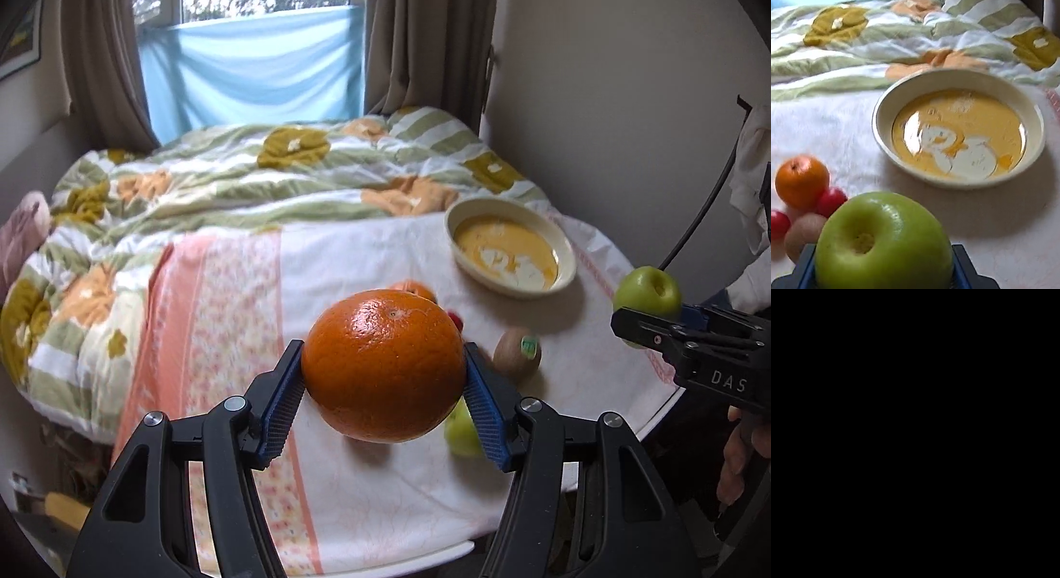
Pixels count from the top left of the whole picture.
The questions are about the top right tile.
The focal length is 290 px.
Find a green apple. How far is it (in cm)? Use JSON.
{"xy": [882, 257], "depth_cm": 8.5}
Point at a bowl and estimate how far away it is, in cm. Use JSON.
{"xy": [1035, 134], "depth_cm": 29.0}
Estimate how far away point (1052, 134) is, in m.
0.316
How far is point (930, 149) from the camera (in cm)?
32.0
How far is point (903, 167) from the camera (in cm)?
27.4
